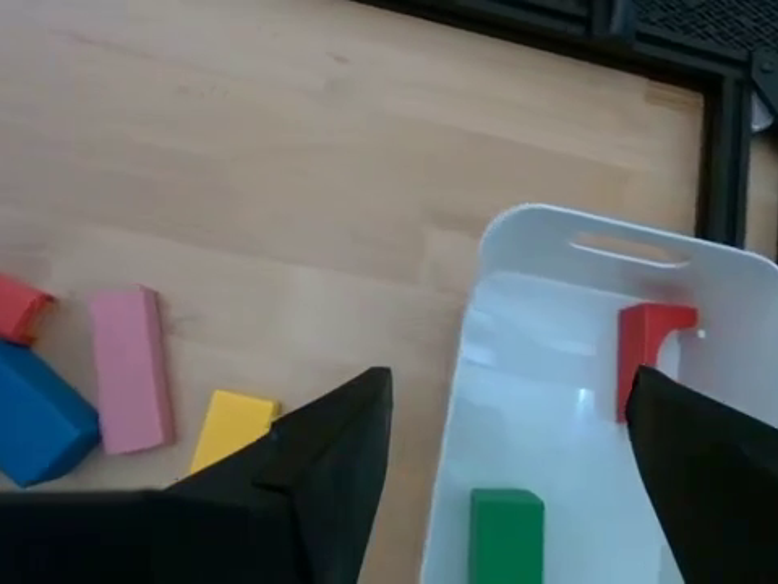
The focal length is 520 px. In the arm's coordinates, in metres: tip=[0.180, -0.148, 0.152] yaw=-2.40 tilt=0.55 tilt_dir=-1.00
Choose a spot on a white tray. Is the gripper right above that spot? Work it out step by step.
White tray: pixel (553, 390)
Where the gripper would land: (453, 387)
Error right in the image ≈ 0.053 m
Error up in the image ≈ -0.001 m
Image right, in the arm's axes = (cos(yaw), sin(yaw)) = (cos(-2.40), sin(-2.40)) = (-0.737, -0.675)
Image up, in the arm's axes = (-sin(yaw), cos(yaw)) = (0.675, -0.737)
Move = error right * image right + error up * image up = 0.053 * (-0.737, -0.675) + (-0.001) * (0.675, -0.737) = (-0.040, -0.035) m
New position = tip + move = (0.180, -0.148) + (-0.040, -0.035) = (0.140, -0.183) m
Distance to move = sqrt((-0.040)^2 + (-0.035)^2) = 0.053 m
Lined up (within 0.02 m)? 0.053 >= 0.02, so no
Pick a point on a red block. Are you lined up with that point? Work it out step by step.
Red block: pixel (652, 349)
Where the gripper would land: (453, 387)
Error right in the image ≈ 0.097 m
Error up in the image ≈ 0.018 m
Image right, in the arm's axes = (cos(yaw), sin(yaw)) = (cos(-2.40), sin(-2.40)) = (-0.737, -0.675)
Image up, in the arm's axes = (-sin(yaw), cos(yaw)) = (0.675, -0.737)
Move = error right * image right + error up * image up = 0.097 * (-0.737, -0.675) + 0.018 * (0.675, -0.737) = (-0.059, -0.079) m
New position = tip + move = (0.180, -0.148) + (-0.059, -0.079) = (0.121, -0.227) m
Distance to move = sqrt((-0.059)^2 + (-0.079)^2) = 0.099 m
Lined up (within 0.02 m)? 0.099 >= 0.02, so no
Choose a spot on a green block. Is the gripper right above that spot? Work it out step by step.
Green block: pixel (506, 528)
Where the gripper would land: (453, 387)
Error right in the image ≈ 0.021 m
Error up in the image ≈ -0.061 m
Image right, in the arm's axes = (cos(yaw), sin(yaw)) = (cos(-2.40), sin(-2.40)) = (-0.737, -0.675)
Image up, in the arm's axes = (-sin(yaw), cos(yaw)) = (0.675, -0.737)
Move = error right * image right + error up * image up = 0.021 * (-0.737, -0.675) + (-0.061) * (0.675, -0.737) = (-0.057, 0.031) m
New position = tip + move = (0.180, -0.148) + (-0.057, 0.031) = (0.123, -0.117) m
Distance to move = sqrt((-0.057)^2 + 0.031^2) = 0.065 m
Lined up (within 0.02 m)? 0.065 >= 0.02, so no
